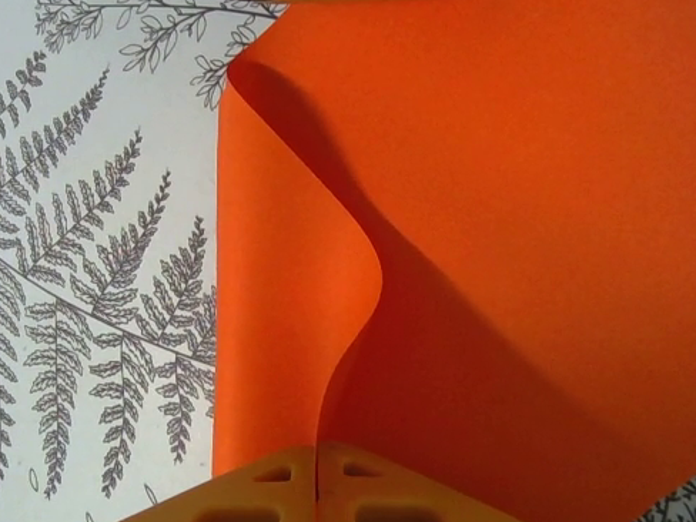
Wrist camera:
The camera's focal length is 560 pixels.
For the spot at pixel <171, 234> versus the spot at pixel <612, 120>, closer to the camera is the spot at pixel <612, 120>.
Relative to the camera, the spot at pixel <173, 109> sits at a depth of 11.4 cm.
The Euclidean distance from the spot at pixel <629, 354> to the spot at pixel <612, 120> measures 3.1 cm.
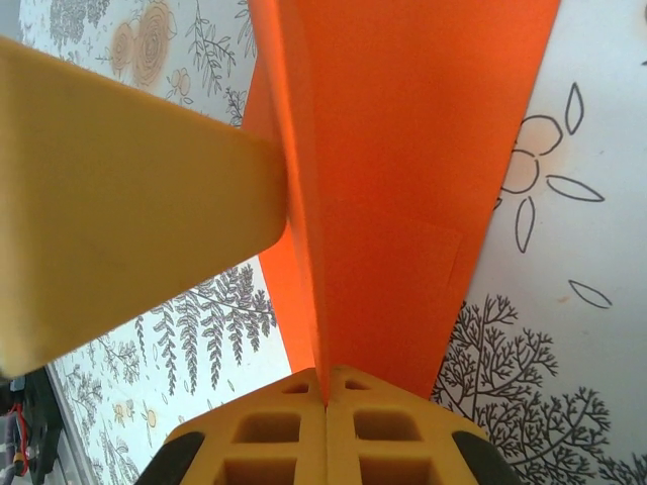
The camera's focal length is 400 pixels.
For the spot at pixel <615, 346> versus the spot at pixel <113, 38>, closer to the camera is the spot at pixel <615, 346>.
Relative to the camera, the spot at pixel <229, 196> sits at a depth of 5.6 cm.
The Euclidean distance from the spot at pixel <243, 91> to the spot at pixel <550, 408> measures 13.6 cm.
